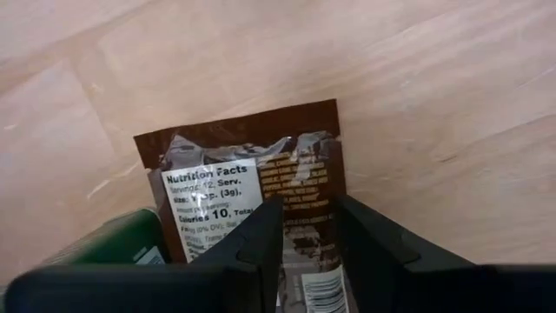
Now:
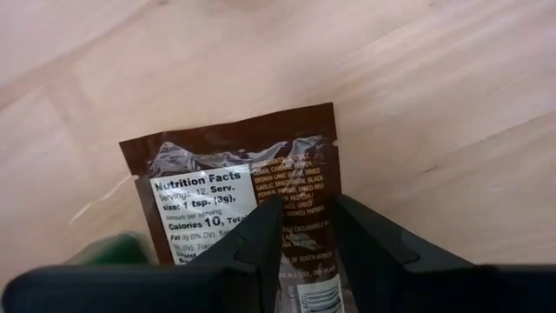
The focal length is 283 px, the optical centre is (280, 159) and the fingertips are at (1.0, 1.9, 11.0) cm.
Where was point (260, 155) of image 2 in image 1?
[266, 149]
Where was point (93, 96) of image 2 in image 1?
[117, 73]
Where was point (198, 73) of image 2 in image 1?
[217, 60]
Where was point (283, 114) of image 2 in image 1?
[288, 110]
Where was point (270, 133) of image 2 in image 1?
[276, 128]
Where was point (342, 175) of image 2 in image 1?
[347, 166]
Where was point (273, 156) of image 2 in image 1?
[279, 151]
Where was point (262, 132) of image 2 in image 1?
[269, 127]
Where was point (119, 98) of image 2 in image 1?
[142, 79]
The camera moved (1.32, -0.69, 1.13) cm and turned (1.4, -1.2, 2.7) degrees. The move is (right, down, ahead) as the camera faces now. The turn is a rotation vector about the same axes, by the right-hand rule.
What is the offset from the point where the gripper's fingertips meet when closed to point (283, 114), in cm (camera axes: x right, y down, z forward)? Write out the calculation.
Match in image 1: (288, 110)
Lens distortion: small
Corrected for the turn = (288, 110) rotated by (-1.4, 1.2, -2.7) degrees = (292, 117)
Disparity in x = 292 - 283 = 9 px, too small to triangulate
Estimated depth: about 9.7 cm
Right of the camera = (x - centre x) * depth / focal length = (283 - 280) * 9.7 / 283 = 0.1 cm
Down from the camera = (y - centre y) * depth / focal length = (114 - 159) * 9.7 / 283 = -1.5 cm
Offset = (right, down, depth) - fingertips = (0.1, -1.5, 9.7) - (1.0, 1.9, 11.0) = (-0.9, -3.4, -1.3) cm
Would the fingertips close on that exact spot? no
